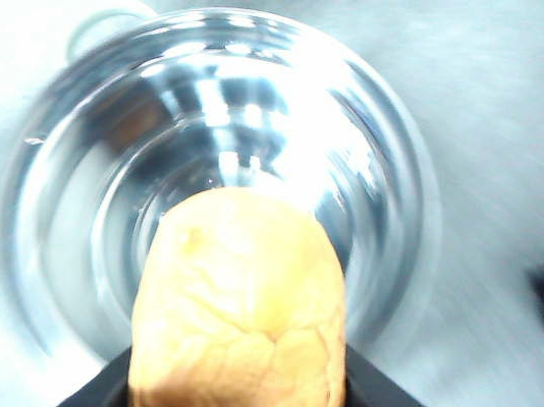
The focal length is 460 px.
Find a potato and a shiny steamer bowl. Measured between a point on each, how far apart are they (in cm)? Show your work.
Potato: at (236, 347), depth ~ 8.8 cm
Shiny steamer bowl: at (217, 153), depth ~ 32.1 cm
Gap across the image ~ 8.4 cm
Depth gap = 32.1 - 8.8 = 23.3 cm
Straight-line distance = sqrt(gap across the image**2 + depth gap**2) = sqrt(8.4**2 + 23.3**2) = 24.8 cm
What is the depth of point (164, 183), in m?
0.331
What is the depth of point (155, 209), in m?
0.335
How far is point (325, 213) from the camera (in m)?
0.303
